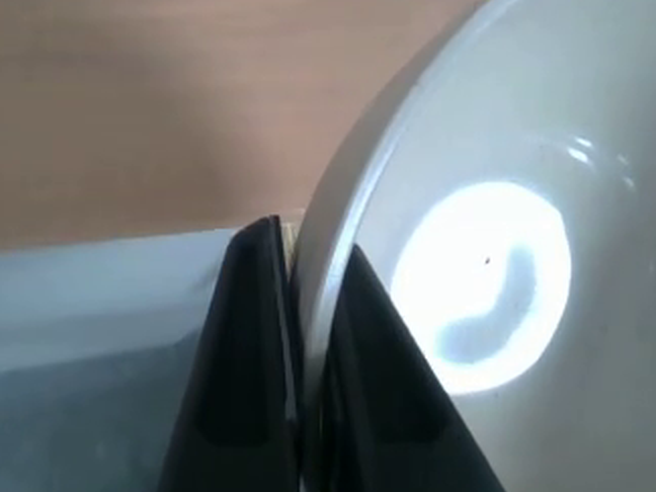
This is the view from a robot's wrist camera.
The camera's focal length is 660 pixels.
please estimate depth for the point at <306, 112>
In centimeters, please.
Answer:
~32.5 centimeters
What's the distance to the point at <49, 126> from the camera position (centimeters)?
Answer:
~26.8 centimeters
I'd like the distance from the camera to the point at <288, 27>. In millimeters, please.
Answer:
~329 millimeters
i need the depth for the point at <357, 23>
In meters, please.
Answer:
~0.350 meters
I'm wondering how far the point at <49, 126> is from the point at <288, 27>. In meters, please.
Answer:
~0.127 meters
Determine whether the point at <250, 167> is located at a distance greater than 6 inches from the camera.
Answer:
yes
